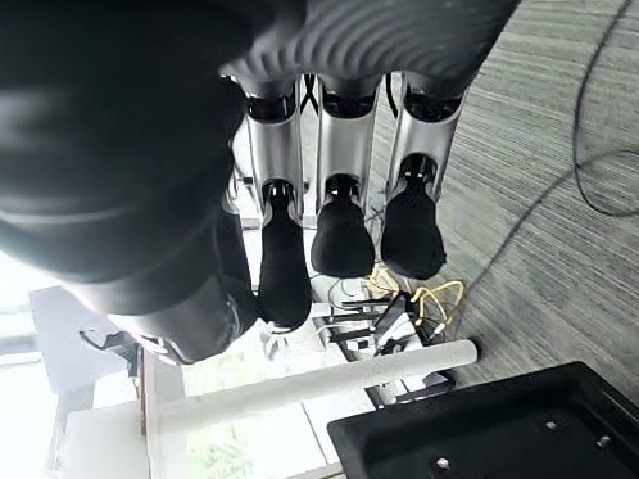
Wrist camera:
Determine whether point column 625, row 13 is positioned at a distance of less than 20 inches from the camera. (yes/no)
No.
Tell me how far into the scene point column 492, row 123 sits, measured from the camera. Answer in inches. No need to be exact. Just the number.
35
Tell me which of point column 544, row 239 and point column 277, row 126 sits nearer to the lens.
point column 277, row 126
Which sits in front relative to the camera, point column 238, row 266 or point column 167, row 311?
point column 167, row 311
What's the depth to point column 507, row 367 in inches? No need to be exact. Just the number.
34
